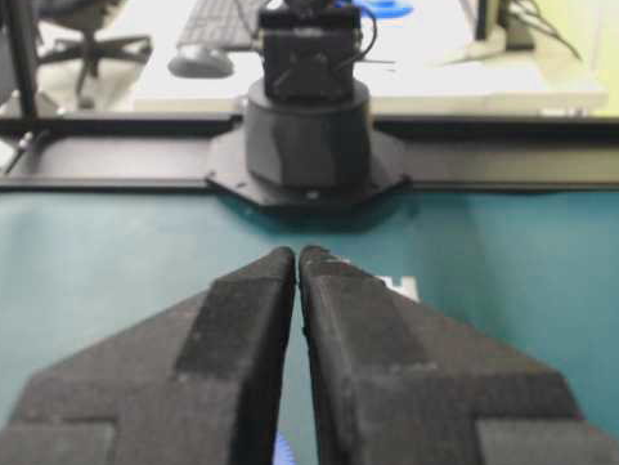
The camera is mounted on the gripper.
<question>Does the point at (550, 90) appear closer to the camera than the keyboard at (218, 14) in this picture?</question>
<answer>Yes</answer>
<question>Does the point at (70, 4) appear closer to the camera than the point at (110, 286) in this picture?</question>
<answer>No</answer>
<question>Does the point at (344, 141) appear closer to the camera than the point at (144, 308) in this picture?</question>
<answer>No</answer>
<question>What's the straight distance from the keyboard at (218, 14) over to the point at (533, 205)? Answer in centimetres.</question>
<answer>79.1</answer>
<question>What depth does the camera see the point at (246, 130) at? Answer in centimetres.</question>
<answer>78.1</answer>
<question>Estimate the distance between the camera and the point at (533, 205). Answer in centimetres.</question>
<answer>79.3</answer>
